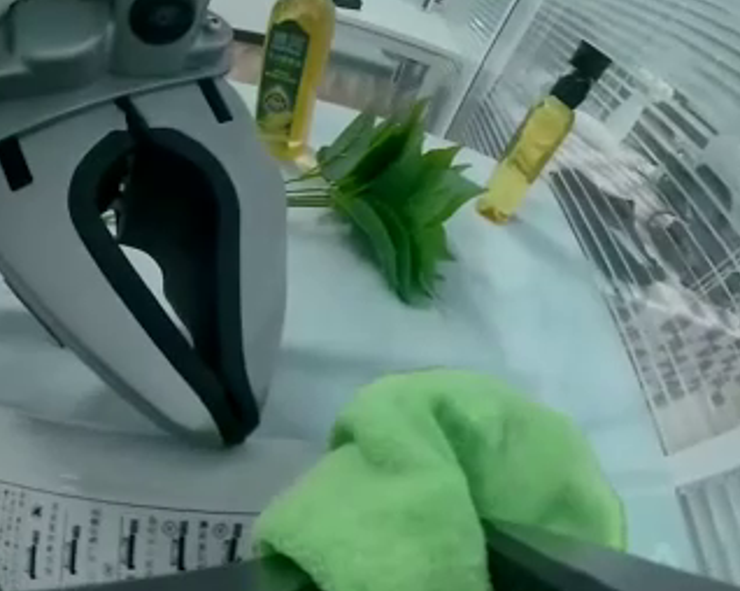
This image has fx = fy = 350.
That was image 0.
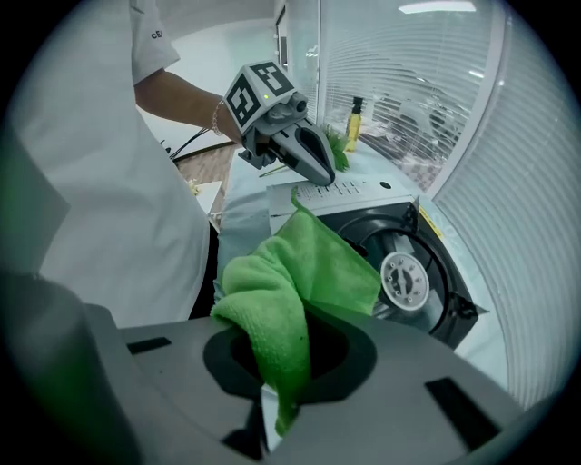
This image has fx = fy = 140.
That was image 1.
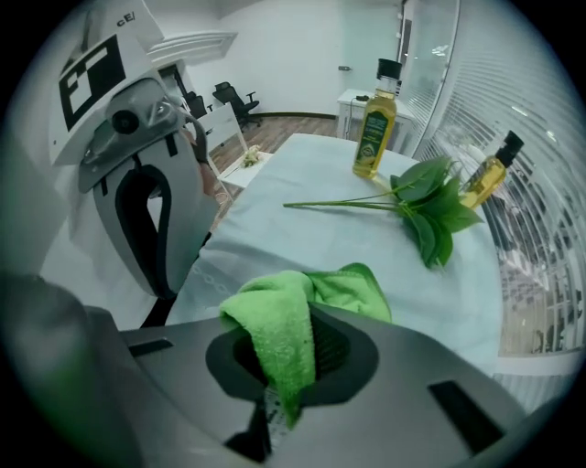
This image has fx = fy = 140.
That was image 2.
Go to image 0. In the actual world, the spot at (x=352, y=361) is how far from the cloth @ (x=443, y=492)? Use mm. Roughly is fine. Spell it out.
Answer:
one hundred fifty-three millimetres
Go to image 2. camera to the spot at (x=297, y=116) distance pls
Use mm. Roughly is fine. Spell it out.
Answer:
two thousand five hundred seven millimetres
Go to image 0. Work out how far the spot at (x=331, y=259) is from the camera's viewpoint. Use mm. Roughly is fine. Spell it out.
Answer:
two hundred eighty-four millimetres
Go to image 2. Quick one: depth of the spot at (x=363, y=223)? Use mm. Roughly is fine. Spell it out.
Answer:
two hundred five millimetres
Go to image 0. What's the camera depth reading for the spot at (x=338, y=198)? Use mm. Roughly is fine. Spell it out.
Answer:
two hundred seventy-six millimetres
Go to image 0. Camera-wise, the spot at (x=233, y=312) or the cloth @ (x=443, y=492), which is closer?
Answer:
the cloth @ (x=443, y=492)
